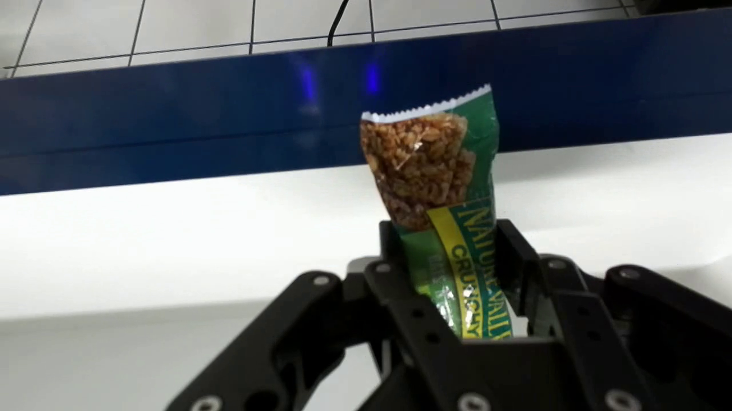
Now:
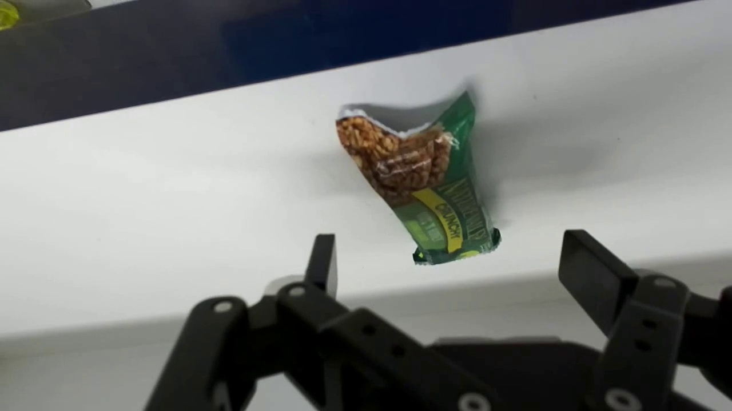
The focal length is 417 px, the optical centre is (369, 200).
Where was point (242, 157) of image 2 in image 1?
[205, 215]
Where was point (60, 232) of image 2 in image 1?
[34, 255]
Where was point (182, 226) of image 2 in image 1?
[147, 253]
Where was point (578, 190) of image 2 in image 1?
hidden
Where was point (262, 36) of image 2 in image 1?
[225, 131]
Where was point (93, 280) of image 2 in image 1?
[58, 285]
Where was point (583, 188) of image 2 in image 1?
hidden
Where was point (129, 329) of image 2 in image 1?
[86, 318]
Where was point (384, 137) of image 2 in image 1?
moved
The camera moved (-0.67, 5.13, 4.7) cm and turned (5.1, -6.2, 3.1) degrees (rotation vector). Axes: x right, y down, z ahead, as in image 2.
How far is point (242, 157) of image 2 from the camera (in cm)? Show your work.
In image 1: (205, 215)
Lens distortion: small
Corrected for the turn = (205, 215) rotated by (-5.1, 6.2, -3.1) degrees = (256, 259)
Disparity in y = 259 - 157 = 102 px
Pixels from centre = 259 - 200 = 59 px
Depth = (focal length * move down - pixels from centre * move ahead) / disparity = (417 * 5.13 - 59 * 4.7) / 102 = (2139.21 - 277.3) / 102 = 1861.91 / 102 = 18.3 cm
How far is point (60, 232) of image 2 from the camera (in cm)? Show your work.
In image 1: (34, 255)
Lens distortion: small
Corrected for the turn = (34, 255) rotated by (-5.1, 6.2, -3.1) degrees = (102, 304)
Disparity in y = 304 - 232 = 72 px
Pixels from centre = 304 - 200 = 104 px
Depth = (focal length * move down - pixels from centre * move ahead) / disparity = (417 * 5.13 - 104 * 4.7) / 72 = (2139.21 - 488.8) / 72 = 1650.41 / 72 = 22.9 cm
